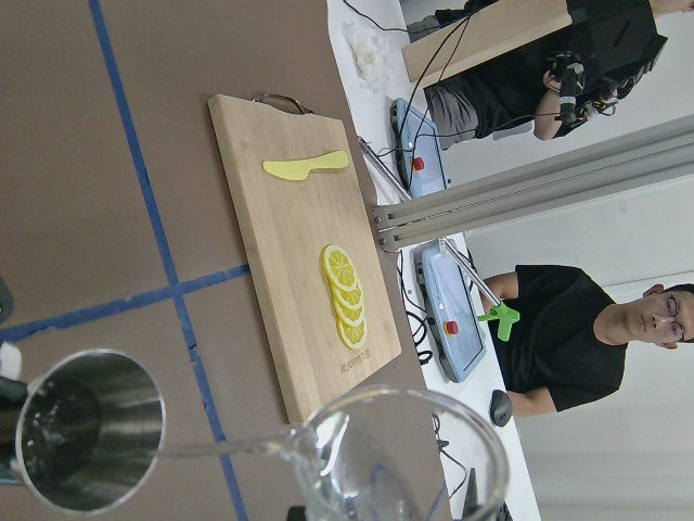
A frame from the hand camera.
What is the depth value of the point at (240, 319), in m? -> 0.469 m
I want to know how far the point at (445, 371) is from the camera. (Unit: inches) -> 42.3 in
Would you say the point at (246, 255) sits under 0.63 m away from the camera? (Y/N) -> Y
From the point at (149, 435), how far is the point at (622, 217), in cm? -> 250.0 cm
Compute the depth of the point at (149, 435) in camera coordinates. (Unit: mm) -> 186 mm
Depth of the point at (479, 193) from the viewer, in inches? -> 25.4 in
